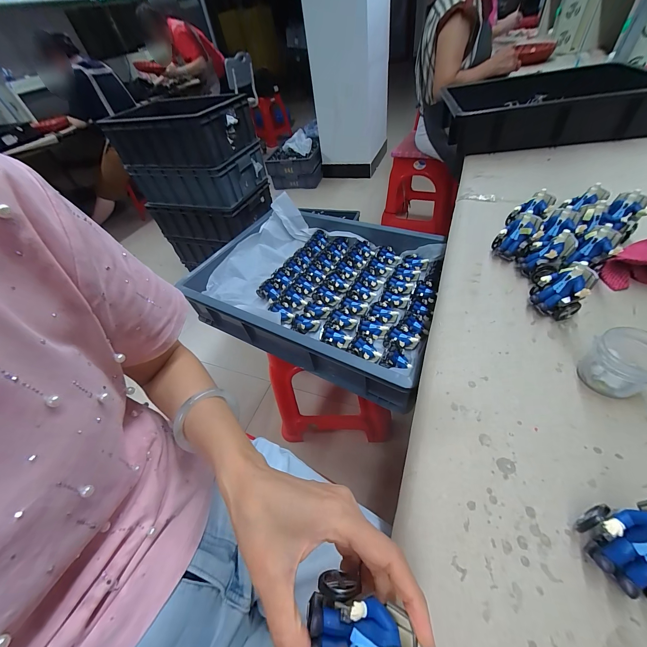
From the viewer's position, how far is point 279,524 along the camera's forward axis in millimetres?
180

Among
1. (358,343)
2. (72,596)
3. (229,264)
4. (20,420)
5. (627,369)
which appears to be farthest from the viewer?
(229,264)

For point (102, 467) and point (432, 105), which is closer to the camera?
point (102, 467)

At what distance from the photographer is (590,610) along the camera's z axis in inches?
7.23

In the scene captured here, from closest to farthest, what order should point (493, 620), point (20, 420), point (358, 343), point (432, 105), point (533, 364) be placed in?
point (20, 420)
point (493, 620)
point (533, 364)
point (358, 343)
point (432, 105)

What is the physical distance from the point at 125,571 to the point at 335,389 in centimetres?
88.4

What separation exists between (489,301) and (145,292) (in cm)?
40.3

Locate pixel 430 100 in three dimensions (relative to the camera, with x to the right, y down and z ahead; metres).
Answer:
(0.474, -0.986, 1.242)

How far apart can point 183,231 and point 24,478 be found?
159.2 cm

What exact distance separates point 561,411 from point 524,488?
89mm

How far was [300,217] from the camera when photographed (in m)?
0.873

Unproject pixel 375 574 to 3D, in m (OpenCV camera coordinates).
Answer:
(0.034, 0.163, 0.182)

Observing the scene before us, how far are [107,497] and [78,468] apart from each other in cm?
4.7

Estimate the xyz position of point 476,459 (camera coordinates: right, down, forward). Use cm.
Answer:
(13.6, 12.1, 24.9)

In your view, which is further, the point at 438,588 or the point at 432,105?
the point at 432,105

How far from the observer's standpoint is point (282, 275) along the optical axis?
2.379 feet

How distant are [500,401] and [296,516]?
22.5cm

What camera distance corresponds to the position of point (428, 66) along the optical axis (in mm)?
1168

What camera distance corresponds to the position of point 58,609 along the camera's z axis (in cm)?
20.5

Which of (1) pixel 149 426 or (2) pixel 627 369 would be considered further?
(1) pixel 149 426

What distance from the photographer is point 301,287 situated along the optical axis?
675 mm

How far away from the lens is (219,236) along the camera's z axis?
1421mm

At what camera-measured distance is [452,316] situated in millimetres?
364
